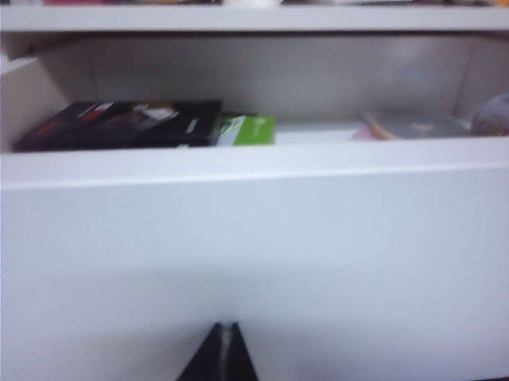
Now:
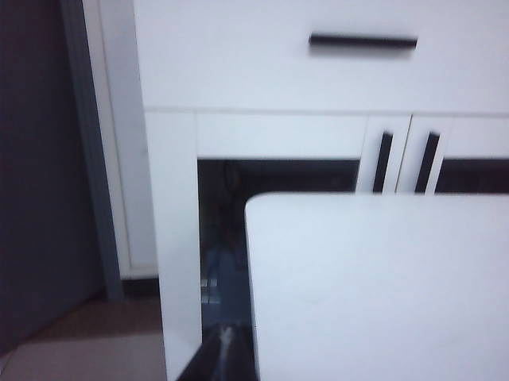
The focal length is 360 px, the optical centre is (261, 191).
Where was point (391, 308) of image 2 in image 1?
out of view
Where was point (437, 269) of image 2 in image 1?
out of view
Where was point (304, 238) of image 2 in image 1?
out of view
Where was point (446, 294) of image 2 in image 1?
out of view
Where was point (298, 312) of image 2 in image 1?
out of view
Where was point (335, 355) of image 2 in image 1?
out of view
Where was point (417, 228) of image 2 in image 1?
out of view
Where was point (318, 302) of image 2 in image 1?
out of view
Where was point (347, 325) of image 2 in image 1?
out of view
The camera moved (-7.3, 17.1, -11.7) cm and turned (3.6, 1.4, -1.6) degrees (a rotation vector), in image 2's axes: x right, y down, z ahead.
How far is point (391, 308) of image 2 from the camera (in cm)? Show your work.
Same point in image 1: out of view, so can't triangulate
Depth ≈ 31.8 cm
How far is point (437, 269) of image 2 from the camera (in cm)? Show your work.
Same point in image 1: out of view, so can't triangulate
Depth ≈ 37.4 cm
